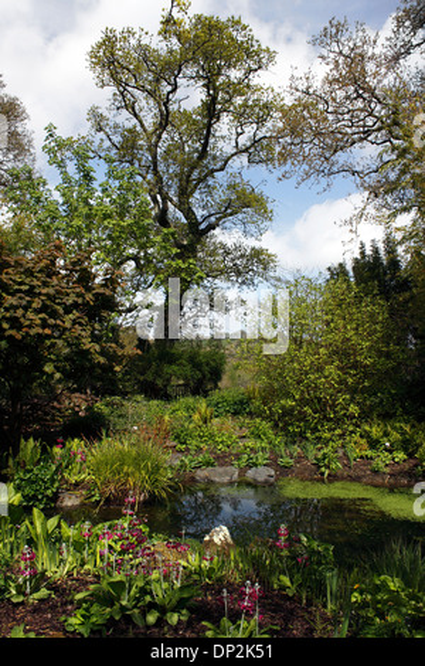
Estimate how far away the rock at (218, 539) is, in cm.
386.7
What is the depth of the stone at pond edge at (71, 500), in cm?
575.4
